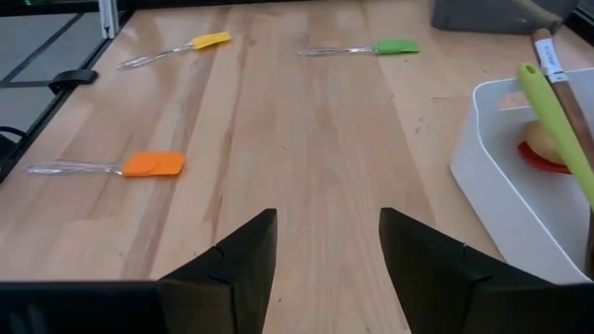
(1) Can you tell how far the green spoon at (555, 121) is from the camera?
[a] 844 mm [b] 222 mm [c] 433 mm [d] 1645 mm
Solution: [b]
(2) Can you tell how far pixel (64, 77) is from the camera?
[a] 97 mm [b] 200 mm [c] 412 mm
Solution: [c]
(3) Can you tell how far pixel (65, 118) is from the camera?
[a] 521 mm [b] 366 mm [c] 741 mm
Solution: [b]
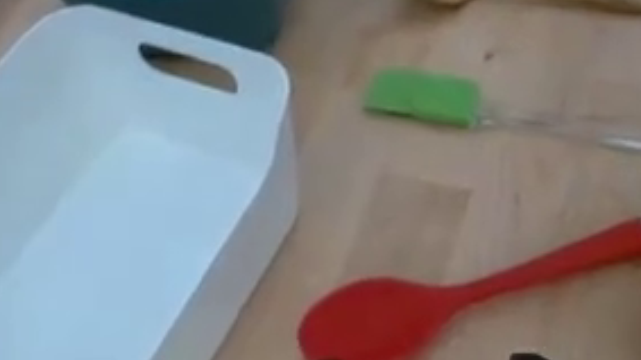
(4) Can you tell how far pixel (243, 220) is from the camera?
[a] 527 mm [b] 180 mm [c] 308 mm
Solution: [c]
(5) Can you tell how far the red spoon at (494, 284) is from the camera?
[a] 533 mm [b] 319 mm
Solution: [b]
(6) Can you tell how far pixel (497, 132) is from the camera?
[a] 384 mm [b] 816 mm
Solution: [a]
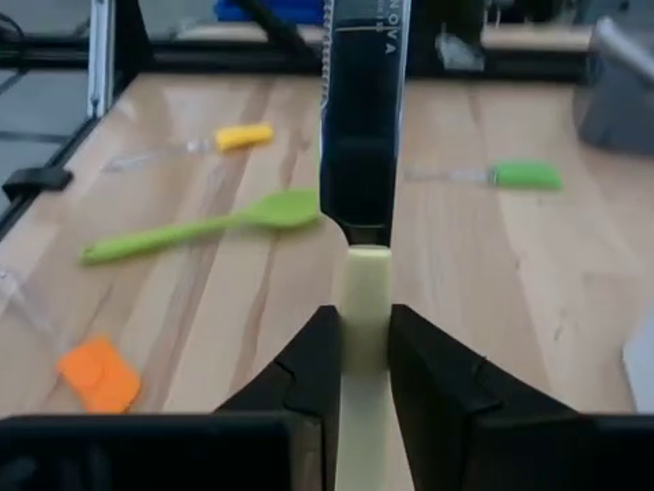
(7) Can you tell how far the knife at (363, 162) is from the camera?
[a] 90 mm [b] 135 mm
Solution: [a]
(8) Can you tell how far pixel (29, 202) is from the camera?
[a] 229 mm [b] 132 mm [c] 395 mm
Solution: [c]
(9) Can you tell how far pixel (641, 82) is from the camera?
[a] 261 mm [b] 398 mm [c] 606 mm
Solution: [b]
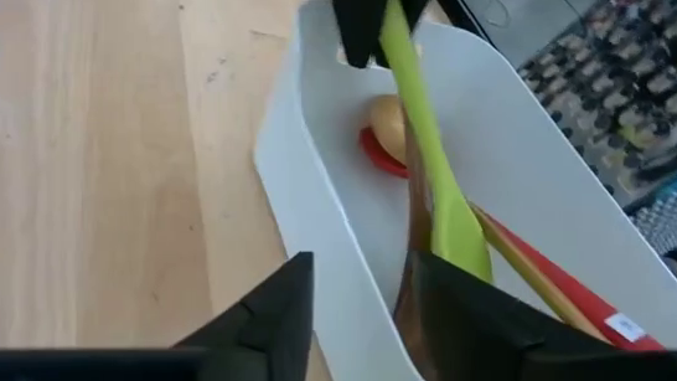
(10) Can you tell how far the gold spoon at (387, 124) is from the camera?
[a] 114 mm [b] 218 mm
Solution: [b]
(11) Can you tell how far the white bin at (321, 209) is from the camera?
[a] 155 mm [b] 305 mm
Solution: [a]
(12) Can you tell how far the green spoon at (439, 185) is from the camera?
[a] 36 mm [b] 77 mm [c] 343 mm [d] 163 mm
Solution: [d]
